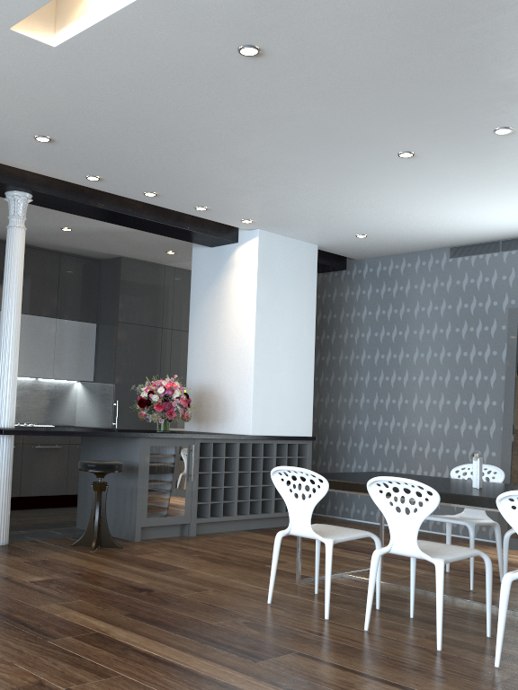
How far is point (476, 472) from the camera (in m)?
4.943
